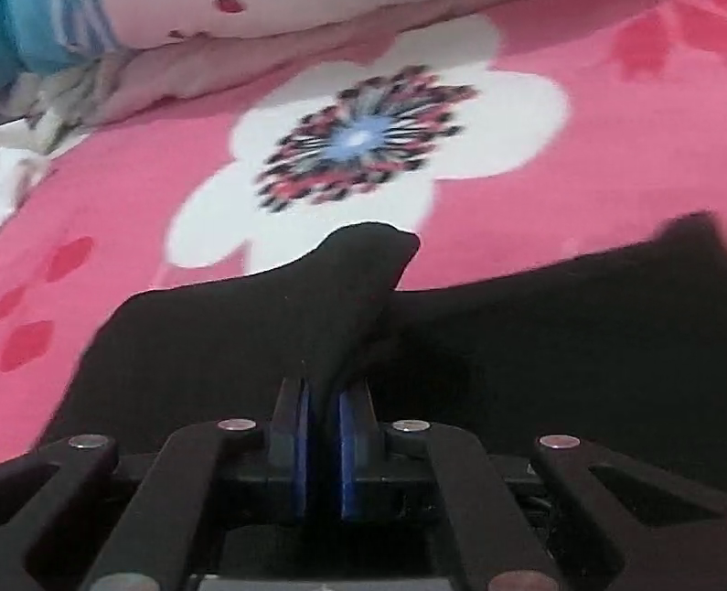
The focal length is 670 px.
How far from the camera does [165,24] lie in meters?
0.469

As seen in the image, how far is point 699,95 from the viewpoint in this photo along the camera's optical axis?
0.881ft

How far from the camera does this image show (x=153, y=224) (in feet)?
1.391

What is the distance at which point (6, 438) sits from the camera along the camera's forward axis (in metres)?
0.316

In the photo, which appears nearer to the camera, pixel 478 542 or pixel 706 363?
pixel 478 542

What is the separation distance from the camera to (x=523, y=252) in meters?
0.252

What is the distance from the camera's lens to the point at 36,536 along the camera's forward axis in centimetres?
6.1

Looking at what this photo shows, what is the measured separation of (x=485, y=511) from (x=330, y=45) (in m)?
0.442

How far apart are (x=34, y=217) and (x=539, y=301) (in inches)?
19.03

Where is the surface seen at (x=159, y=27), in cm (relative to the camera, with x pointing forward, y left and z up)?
(47.6, 15.5, 20.2)

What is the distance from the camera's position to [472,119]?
1.111 feet

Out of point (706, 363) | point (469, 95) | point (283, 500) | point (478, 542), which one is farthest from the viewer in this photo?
point (469, 95)

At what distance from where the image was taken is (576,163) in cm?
27.5

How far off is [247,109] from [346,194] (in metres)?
0.176

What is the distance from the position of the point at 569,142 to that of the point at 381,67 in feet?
0.577

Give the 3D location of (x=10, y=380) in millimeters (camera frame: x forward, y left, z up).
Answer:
(359, 204, -53)

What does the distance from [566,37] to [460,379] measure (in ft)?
0.804

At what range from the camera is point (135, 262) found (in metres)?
0.398

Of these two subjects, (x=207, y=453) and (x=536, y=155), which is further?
(x=536, y=155)

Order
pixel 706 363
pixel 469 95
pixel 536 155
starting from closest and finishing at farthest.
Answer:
pixel 706 363
pixel 536 155
pixel 469 95

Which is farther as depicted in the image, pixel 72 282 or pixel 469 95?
pixel 72 282

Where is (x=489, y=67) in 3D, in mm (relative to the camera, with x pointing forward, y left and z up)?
(368, -73, 128)

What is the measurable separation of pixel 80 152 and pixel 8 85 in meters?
0.201
